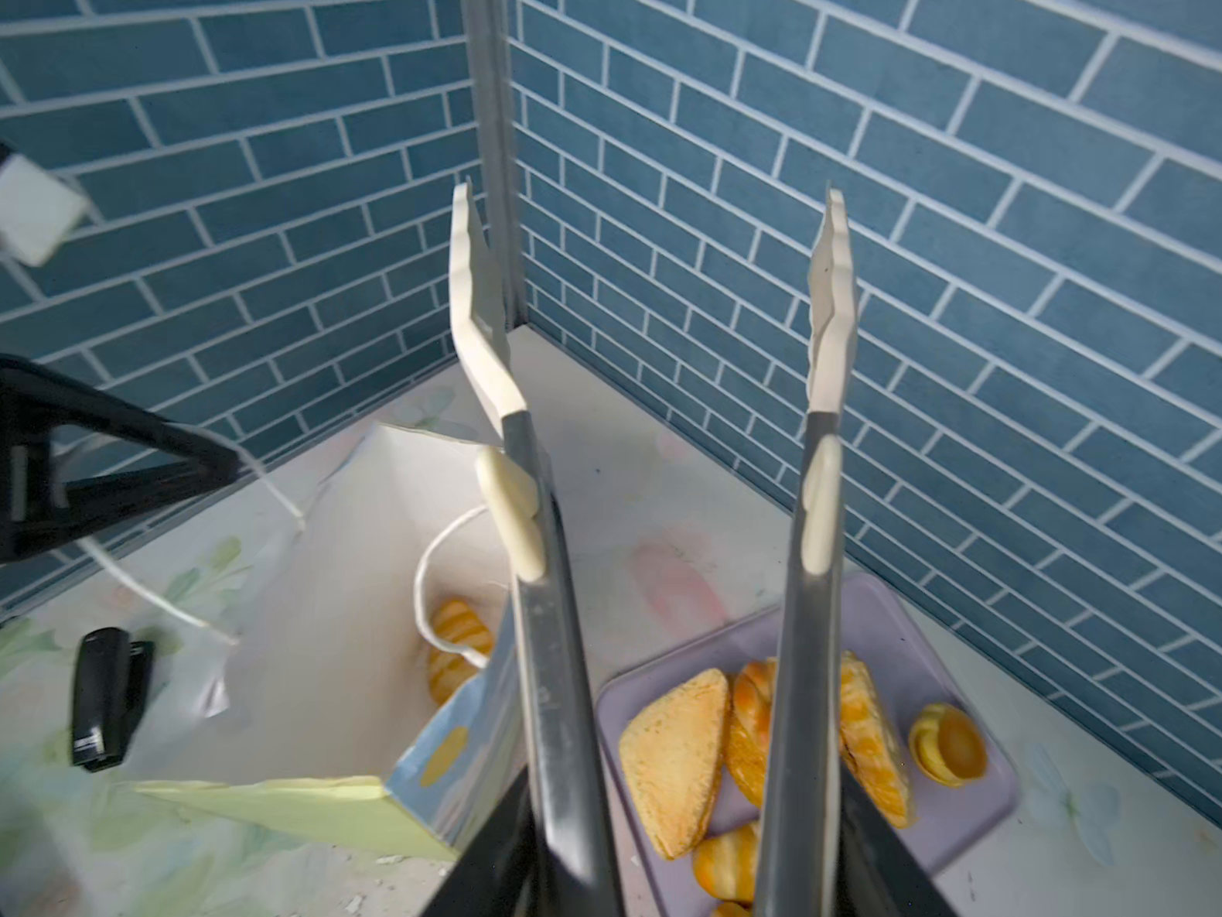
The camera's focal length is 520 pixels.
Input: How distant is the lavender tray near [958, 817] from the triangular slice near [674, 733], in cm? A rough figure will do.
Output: approx. 31 centimetres
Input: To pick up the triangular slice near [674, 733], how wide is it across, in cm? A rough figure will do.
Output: approx. 9 centimetres
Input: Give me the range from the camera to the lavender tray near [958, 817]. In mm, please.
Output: approx. 530 millimetres
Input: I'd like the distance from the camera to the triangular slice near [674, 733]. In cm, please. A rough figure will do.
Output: approx. 47 centimetres
